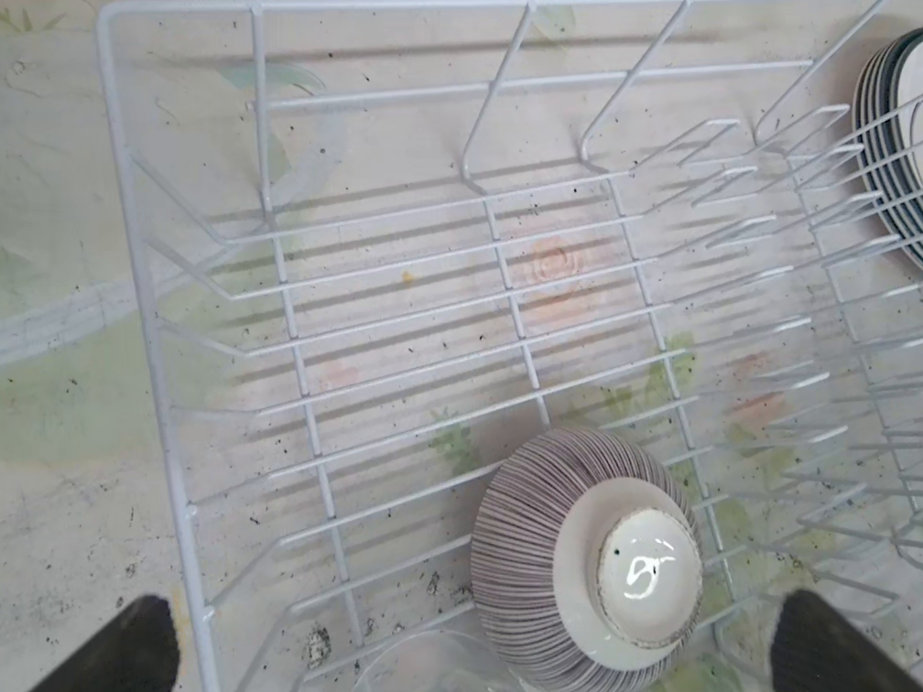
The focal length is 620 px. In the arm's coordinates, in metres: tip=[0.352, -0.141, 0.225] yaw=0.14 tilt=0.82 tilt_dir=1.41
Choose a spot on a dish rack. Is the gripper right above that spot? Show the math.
Dish rack: pixel (552, 220)
Spot straight below the gripper: (335, 539)
Gap right in the image ≈ 0.117 m
Gap up in the image ≈ 0.163 m
Image right, in the arm's axes = (cos(yaw), sin(yaw)) = (cos(0.14), sin(0.14)) = (0.990, 0.140)
Image up, in the arm's axes = (-sin(yaw), cos(yaw)) = (-0.140, 0.990)
Move = gap right × image right + gap up × image up = 0.117 × (0.990, 0.140) + 0.163 × (-0.140, 0.990) = (0.093, 0.178) m
Target = tip + move = (0.352, -0.141) + (0.093, 0.178) = (0.445, 0.037) m
Length of the move = √(0.093² + 0.178²) = 0.201 m
Lined up (within 0.02 m)? 0.201 ≥ 0.02, so no
